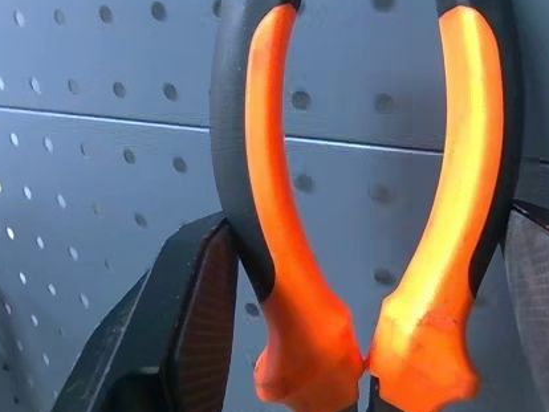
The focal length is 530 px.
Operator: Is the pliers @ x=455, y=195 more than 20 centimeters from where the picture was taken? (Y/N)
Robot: N.
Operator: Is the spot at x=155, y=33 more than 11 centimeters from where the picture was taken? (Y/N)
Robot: Y.
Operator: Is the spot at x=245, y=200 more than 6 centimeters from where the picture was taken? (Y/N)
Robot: Y.
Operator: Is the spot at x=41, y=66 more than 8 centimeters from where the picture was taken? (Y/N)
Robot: Y.
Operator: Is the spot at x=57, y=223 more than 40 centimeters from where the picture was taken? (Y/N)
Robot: N.
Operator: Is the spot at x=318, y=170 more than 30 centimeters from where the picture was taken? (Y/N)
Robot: N.
